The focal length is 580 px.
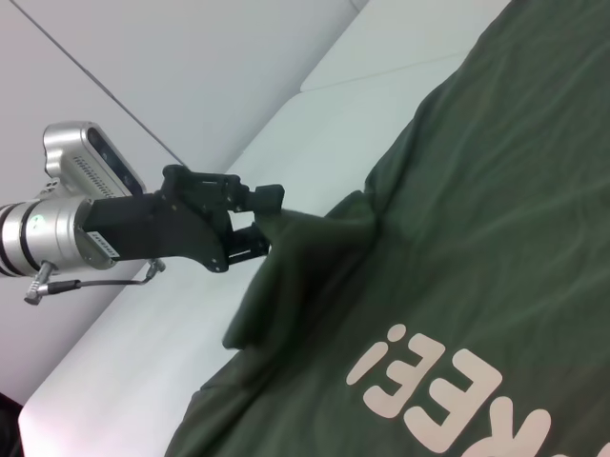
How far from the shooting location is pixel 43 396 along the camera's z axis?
74.9cm

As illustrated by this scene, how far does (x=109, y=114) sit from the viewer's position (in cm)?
81.6

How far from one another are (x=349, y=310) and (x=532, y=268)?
12.4cm

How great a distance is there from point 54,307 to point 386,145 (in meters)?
0.54

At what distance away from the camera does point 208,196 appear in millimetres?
394

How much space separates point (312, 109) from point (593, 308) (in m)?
0.58

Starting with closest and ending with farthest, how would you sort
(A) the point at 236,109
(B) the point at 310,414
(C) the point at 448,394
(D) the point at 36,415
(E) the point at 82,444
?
(C) the point at 448,394 < (B) the point at 310,414 < (E) the point at 82,444 < (D) the point at 36,415 < (A) the point at 236,109

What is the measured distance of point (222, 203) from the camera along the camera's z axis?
39.6cm

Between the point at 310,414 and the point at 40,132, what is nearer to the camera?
the point at 310,414

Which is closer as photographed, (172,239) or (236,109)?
(172,239)

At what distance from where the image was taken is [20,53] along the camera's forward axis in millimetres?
752

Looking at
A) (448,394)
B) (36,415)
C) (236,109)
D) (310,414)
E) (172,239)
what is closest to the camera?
(448,394)

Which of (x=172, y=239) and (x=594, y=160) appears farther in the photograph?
(x=172, y=239)

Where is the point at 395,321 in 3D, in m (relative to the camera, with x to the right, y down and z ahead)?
(0.052, 0.055, 0.354)

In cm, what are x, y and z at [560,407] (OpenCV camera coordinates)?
(10.7, 7.6, 24.9)

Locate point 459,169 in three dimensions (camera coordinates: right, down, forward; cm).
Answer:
(10.9, -4.5, 42.3)

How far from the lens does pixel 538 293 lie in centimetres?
29.9

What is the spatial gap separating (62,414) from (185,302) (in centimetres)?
19.4

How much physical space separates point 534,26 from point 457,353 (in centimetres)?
32.5

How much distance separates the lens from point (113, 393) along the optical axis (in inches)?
23.75

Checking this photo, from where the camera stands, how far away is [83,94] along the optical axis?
2.612 ft

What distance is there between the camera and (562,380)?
0.26m

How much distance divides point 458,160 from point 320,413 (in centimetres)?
21.2
